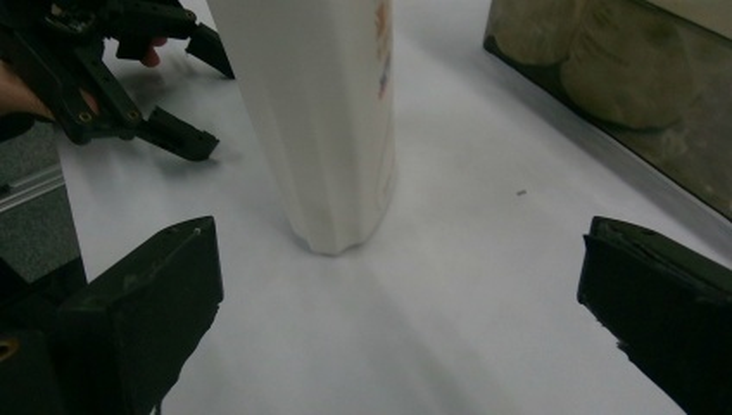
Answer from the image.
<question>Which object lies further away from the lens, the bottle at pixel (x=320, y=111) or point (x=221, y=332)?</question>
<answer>point (x=221, y=332)</answer>
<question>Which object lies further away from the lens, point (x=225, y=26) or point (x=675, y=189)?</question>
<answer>point (x=675, y=189)</answer>
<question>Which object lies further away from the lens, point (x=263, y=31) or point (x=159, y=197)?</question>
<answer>point (x=159, y=197)</answer>
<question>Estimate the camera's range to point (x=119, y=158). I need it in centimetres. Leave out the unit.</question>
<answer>25.1</answer>
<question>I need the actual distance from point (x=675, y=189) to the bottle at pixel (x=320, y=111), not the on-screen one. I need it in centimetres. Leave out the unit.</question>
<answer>20.9</answer>
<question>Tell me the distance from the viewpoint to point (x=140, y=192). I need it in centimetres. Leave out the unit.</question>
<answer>23.3</answer>
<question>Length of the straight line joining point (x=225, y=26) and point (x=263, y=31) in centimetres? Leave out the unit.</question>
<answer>1.4</answer>
